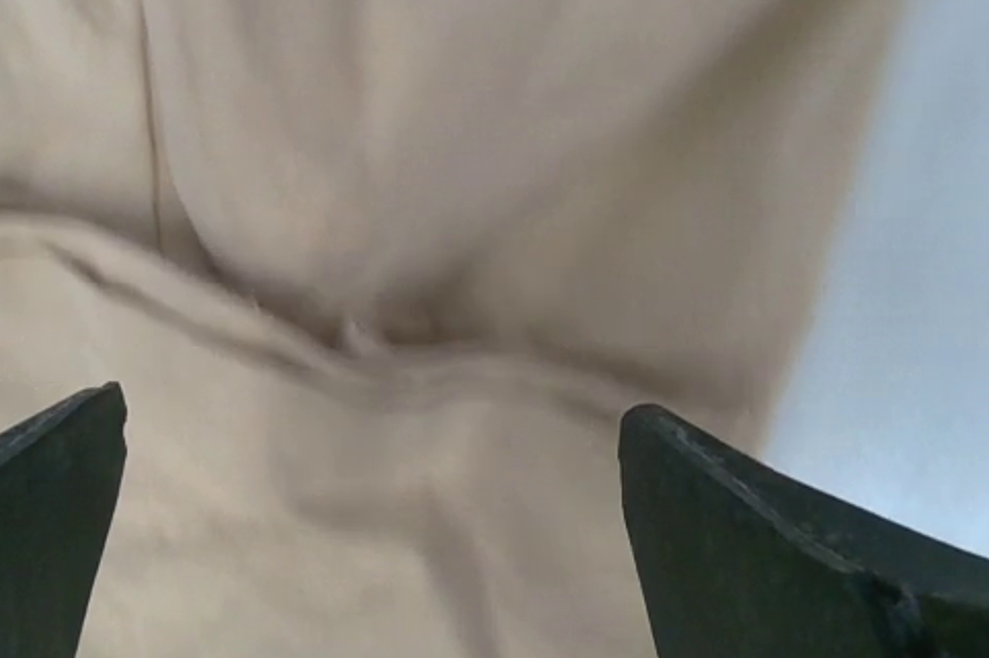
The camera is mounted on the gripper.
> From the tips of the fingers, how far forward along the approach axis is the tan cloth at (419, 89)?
4.3 in.
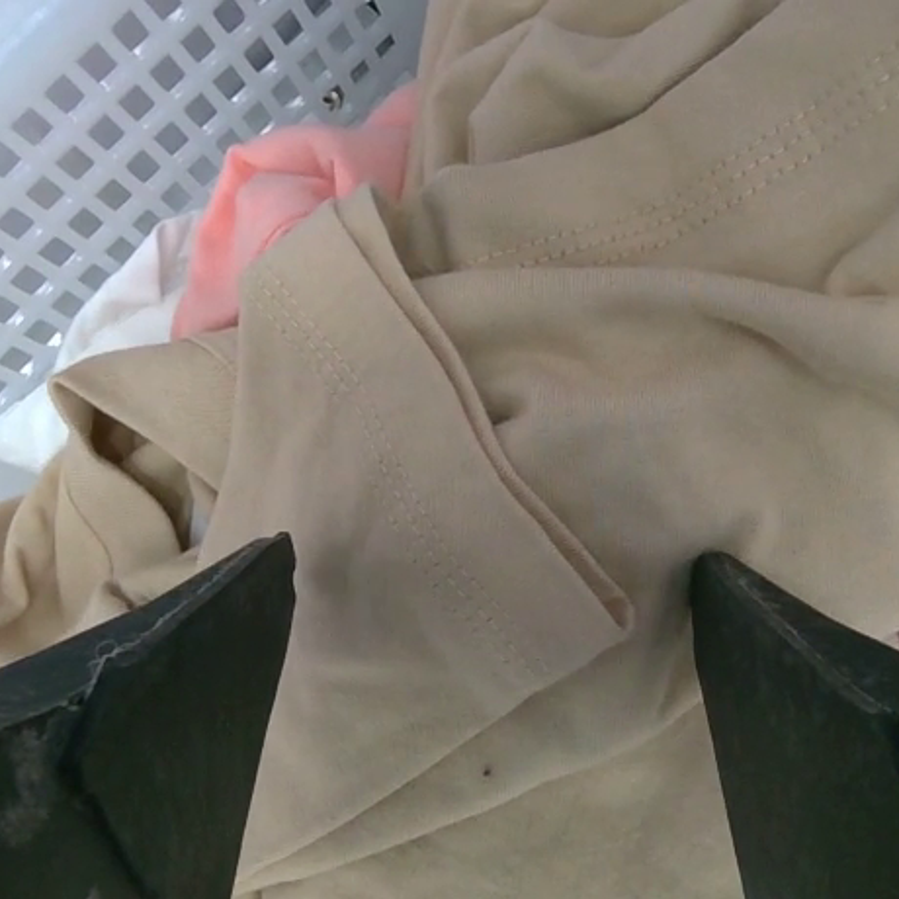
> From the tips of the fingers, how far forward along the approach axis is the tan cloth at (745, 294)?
1.1 in.
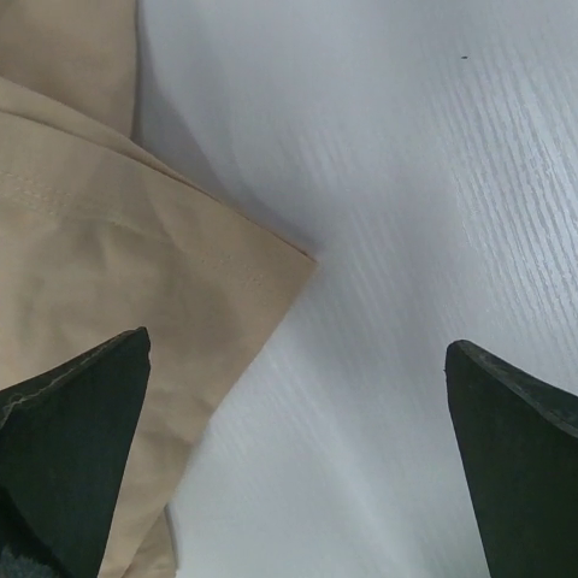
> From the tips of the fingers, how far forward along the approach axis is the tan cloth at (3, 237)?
2.9 in.
